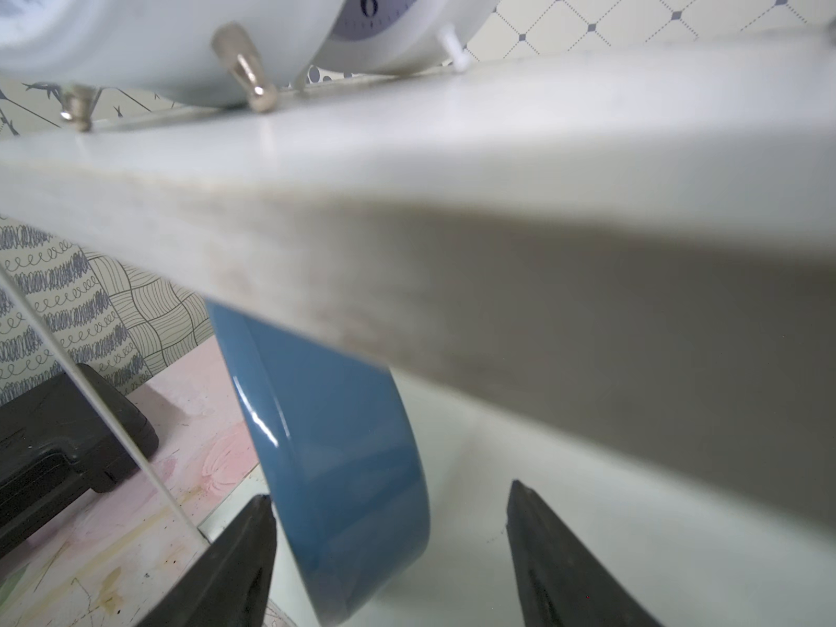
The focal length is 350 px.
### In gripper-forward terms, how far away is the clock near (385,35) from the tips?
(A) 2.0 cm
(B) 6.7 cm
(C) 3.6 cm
B

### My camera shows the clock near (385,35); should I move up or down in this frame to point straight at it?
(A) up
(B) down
A

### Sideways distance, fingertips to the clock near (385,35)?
Left 0.2 cm

